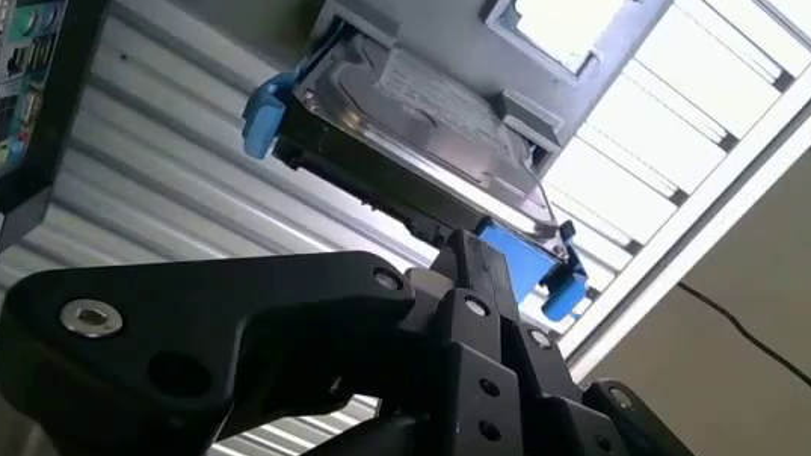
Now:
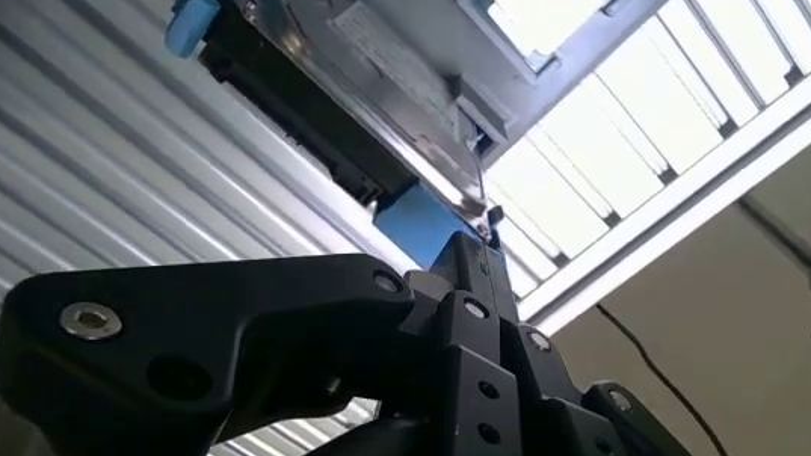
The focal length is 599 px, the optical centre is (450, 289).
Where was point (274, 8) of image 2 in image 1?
[329, 91]
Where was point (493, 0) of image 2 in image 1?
[520, 15]
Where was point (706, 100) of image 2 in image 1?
[754, 58]
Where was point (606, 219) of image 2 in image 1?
[672, 198]
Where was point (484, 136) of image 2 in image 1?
[536, 148]
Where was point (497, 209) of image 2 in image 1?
[567, 223]
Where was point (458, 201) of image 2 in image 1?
[530, 229]
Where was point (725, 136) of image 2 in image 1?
[782, 90]
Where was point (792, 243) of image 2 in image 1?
out of view
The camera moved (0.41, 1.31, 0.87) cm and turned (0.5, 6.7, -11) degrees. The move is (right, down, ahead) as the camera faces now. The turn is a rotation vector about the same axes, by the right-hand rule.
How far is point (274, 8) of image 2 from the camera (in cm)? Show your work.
Same point in image 1: (329, 91)
Lens distortion: small
Corrected for the turn = (329, 91) rotated by (-0.5, -6.7, 11) degrees = (296, 65)
Shift in y = 65 - 8 = 57 px
Pixels from centre = 65 - 289 = -224 px
Depth = (focal length * move down - pixels from centre * move ahead) / shift = (599 * 1.31 - (-224) * 0.87) / 57 = (784.69 - (-194.88)) / 57 = 979.57 / 57 = 17.2 cm
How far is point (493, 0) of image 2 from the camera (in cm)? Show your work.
Same point in image 1: (520, 15)
Lens distortion: small
Corrected for the turn = (520, 15) rotated by (-0.5, -6.7, 11) degrees = (500, 36)
Shift in y = 36 - 0 = 36 px
Pixels from centre = 36 - 289 = -253 px
Depth = (focal length * move down - pixels from centre * move ahead) / shift = (599 * 1.31 - (-253) * 0.87) / 36 = (784.69 - (-220.11)) / 36 = 1004.8 / 36 = 27.9 cm
